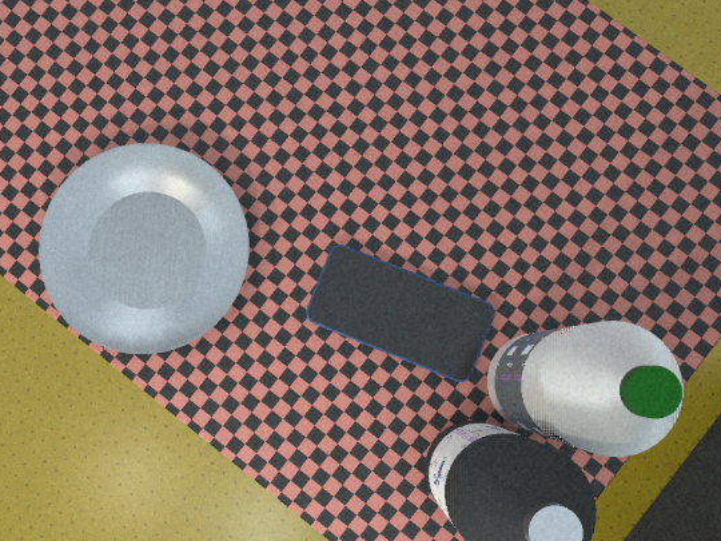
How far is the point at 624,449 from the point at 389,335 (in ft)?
0.93

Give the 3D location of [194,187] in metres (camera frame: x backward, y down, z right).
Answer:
(-0.843, -0.076, -0.153)

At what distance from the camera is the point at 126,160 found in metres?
0.84

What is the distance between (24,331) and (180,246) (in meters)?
0.85

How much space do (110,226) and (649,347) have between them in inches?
19.40

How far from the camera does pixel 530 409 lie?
2.205 ft

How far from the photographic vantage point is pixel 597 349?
590mm

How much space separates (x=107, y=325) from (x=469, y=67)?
0.41 metres

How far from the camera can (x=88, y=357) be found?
5.142ft

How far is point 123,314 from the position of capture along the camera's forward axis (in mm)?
834

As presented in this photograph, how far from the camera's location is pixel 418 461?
0.83 meters

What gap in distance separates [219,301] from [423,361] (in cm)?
19.2

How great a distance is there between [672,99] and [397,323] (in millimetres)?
325

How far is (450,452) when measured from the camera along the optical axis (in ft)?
2.35

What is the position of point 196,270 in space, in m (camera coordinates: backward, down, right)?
(-0.843, 0.000, -0.151)

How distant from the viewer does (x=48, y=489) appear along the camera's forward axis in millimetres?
1542

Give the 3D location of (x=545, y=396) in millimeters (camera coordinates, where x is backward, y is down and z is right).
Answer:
(-612, 82, 120)

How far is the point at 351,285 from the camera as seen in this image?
841 millimetres
